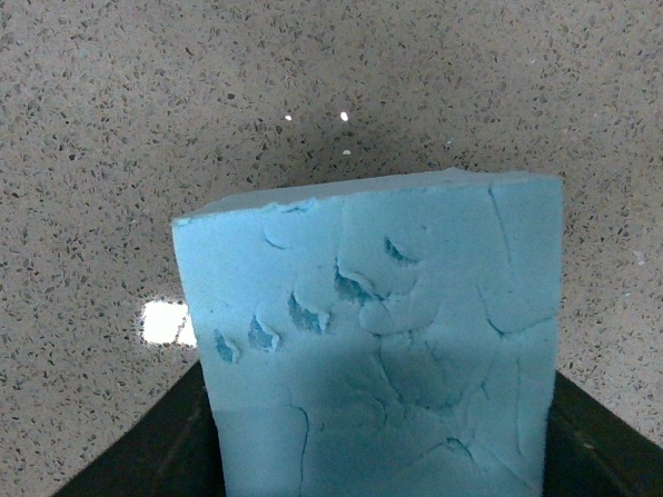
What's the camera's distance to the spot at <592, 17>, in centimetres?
~20.7cm.
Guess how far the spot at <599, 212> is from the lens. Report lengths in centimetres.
~21.1cm.
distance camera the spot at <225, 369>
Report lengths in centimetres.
~7.0cm.
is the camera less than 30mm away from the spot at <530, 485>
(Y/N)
N.
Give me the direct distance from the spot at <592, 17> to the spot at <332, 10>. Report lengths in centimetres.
~12.1cm.
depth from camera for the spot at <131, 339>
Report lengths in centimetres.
~19.0cm.
